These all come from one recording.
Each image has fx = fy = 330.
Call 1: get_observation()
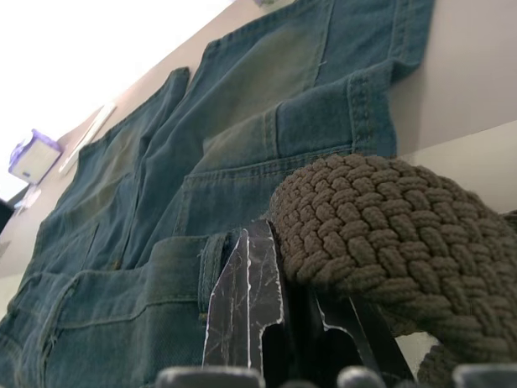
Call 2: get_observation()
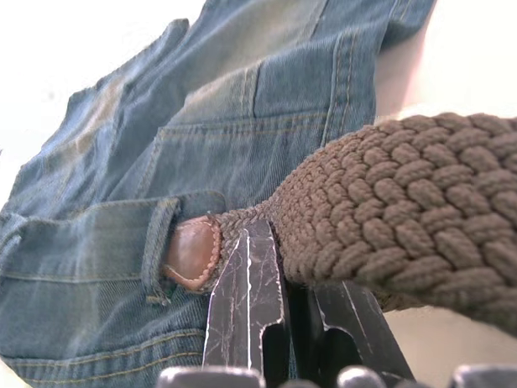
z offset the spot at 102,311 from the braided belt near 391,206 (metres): 0.107
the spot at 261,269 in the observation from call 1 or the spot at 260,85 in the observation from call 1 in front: spot at 261,269 in the observation from call 1
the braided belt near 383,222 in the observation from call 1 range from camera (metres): 0.061
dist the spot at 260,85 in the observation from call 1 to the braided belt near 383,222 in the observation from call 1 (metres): 0.259
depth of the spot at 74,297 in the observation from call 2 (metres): 0.186
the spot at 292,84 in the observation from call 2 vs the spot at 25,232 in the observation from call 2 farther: spot at 25,232 in the observation from call 2
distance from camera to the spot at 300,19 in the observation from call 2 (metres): 0.252
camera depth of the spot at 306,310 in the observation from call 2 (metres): 0.067
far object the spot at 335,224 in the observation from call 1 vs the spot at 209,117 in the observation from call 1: spot at 209,117 in the observation from call 1
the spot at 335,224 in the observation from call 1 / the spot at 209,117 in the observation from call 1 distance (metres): 0.275
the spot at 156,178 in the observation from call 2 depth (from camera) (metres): 0.234
